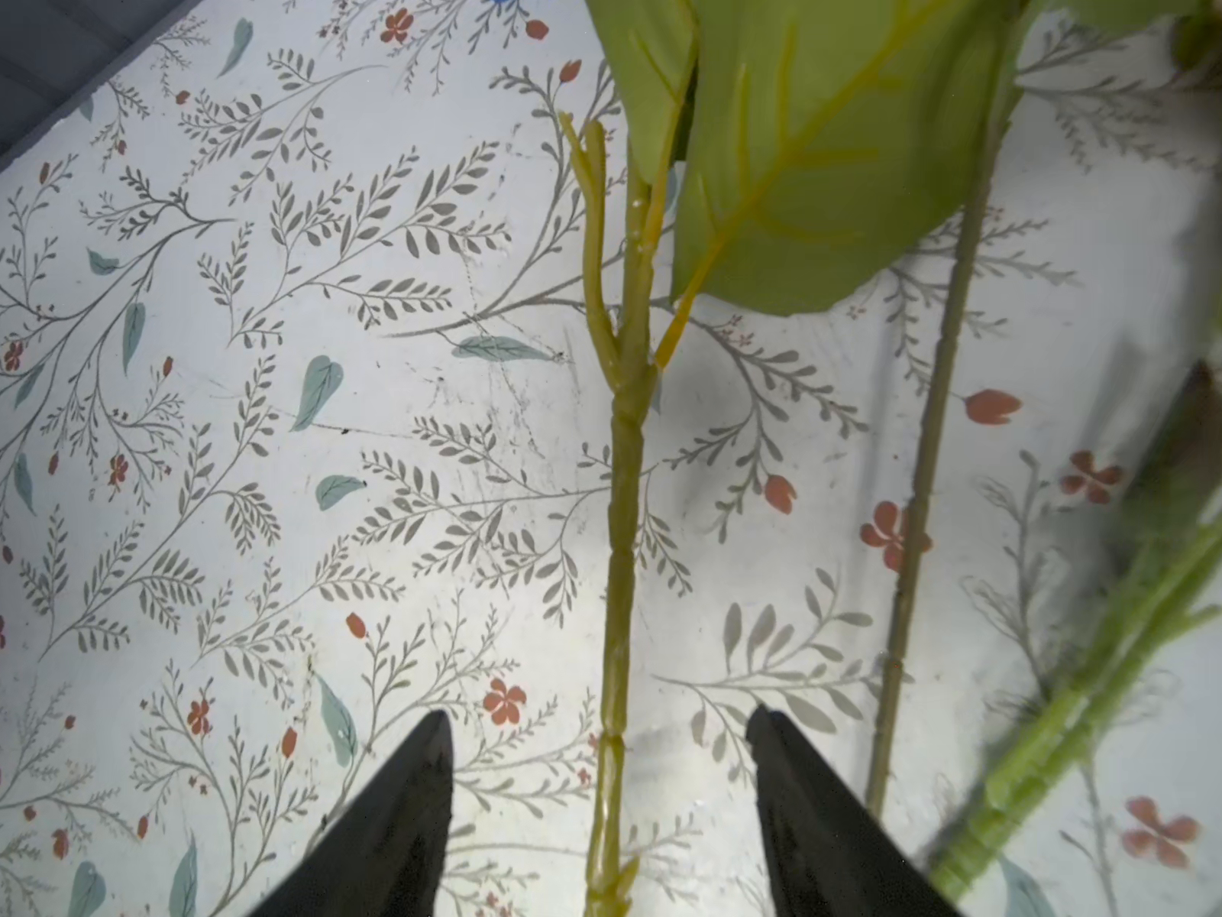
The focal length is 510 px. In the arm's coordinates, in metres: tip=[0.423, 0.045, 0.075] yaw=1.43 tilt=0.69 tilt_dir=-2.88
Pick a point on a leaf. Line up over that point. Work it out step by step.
Leaf: pixel (325, 374)
Spot straight below the gripper: (665, 660)
Error right in the picture ≈ -0.134 m
Error up in the picture ≈ 0.094 m
Picture right, in the arm's axes = (cos(yaw), sin(yaw)) = (cos(1.43), sin(1.43)) = (0.140, 0.990)
Picture up, in the arm's axes = (-sin(yaw), cos(yaw)) = (-0.990, 0.140)
Move = error right * picture right + error up * picture up = -0.134 * (0.140, 0.990) + 0.094 * (-0.990, 0.140) = (-0.112, -0.119) m
New position = tip + move = (0.423, 0.045) + (-0.112, -0.119) = (0.311, -0.074) m
Distance to move = sqrt((-0.112)^2 + (-0.119)^2) = 0.163 m
Lined up already (within 0.02 m)? 0.163 >= 0.02, so no
